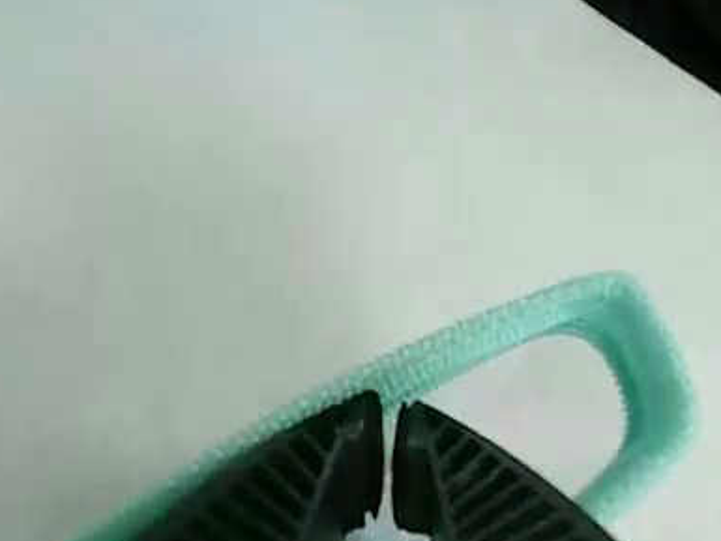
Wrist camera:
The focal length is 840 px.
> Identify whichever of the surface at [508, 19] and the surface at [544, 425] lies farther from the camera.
the surface at [508, 19]
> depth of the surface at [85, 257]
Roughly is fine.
34 cm
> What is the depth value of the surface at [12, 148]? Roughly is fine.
36 cm
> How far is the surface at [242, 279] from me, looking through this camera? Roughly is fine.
35 cm
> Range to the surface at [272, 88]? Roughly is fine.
38 cm
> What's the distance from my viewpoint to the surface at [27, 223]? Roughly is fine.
35 cm
